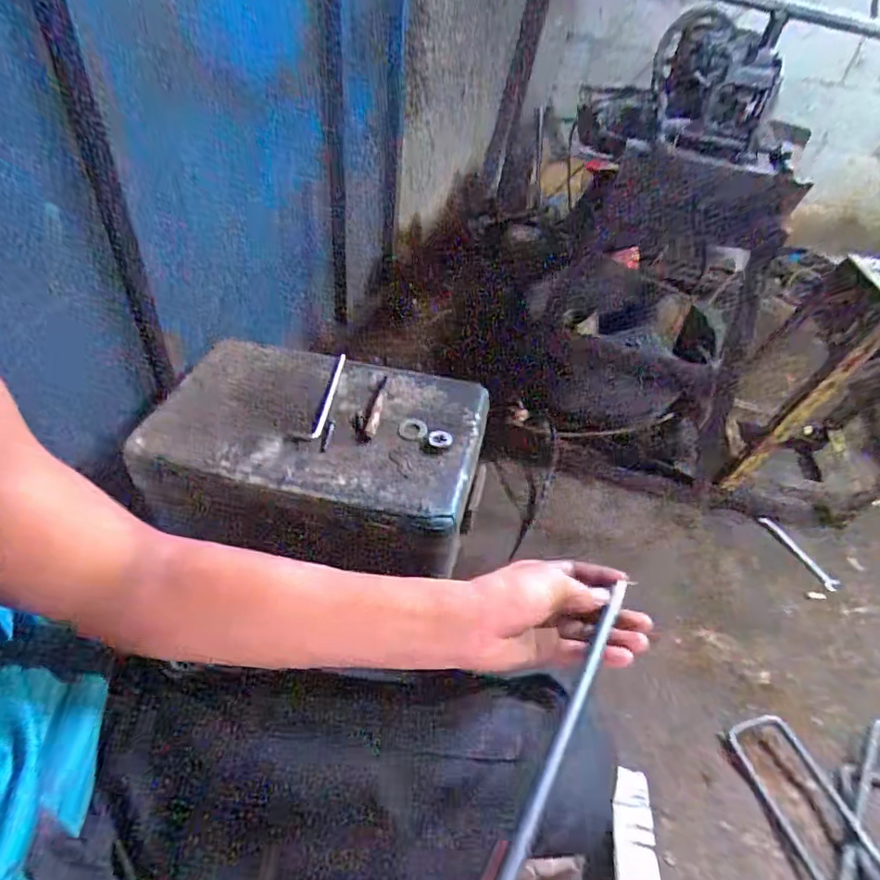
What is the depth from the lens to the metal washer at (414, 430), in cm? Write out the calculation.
Edges: (397, 430), (428, 430)
Actual span across the line of sight ≈ 4.7 cm
Apparent span = 428 - 397 = 31 px
Focal length ≈ 550 px
Depth = focal length · actual span / apparent span = 550 · 4.7 / 31 = 83.4 cm
